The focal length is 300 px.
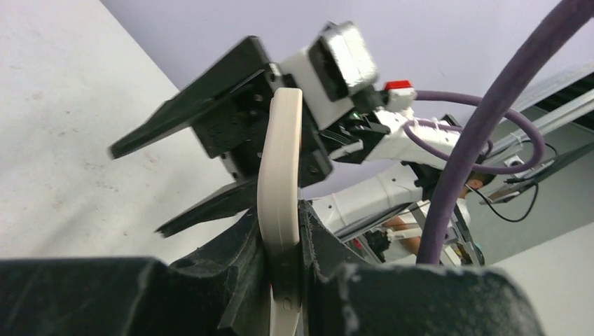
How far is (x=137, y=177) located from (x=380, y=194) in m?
0.397

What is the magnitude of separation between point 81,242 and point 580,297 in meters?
2.626

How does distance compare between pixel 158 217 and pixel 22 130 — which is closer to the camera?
pixel 22 130

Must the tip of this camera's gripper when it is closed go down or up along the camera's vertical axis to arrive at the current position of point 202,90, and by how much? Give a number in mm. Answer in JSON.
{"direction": "up", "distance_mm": 72}

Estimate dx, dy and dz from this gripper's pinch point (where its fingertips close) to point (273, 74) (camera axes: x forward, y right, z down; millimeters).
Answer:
(68, -11, -87)

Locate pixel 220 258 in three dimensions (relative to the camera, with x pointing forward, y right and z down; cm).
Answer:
(7.9, -1.9, 2.3)

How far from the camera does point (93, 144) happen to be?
414mm

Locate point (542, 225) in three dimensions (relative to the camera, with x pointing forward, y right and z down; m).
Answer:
(2.253, 1.860, 0.401)

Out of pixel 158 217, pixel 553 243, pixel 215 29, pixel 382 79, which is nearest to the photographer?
pixel 158 217

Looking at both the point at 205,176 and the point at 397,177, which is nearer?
the point at 397,177

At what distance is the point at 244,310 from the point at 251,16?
28.57 inches

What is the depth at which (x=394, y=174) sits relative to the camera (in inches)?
21.50

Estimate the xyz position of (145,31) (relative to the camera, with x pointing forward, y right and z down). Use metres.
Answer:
(0.690, -0.345, -0.322)

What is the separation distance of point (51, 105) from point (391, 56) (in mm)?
683

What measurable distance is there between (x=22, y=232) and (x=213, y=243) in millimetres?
313

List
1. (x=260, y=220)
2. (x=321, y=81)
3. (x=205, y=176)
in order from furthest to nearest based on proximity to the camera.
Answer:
1. (x=205, y=176)
2. (x=321, y=81)
3. (x=260, y=220)

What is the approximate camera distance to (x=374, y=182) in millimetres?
554

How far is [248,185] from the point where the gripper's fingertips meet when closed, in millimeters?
73

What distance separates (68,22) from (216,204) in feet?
1.708

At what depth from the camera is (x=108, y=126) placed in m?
0.457

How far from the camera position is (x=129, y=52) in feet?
2.015

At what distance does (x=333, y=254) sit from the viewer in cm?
8.2

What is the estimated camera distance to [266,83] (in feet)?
0.722

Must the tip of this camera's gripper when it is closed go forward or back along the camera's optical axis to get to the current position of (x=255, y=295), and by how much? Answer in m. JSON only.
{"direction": "back", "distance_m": 0.066}

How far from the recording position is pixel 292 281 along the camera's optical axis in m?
0.105

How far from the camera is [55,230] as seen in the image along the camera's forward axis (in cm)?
31.4

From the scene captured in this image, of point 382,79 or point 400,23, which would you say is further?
point 382,79
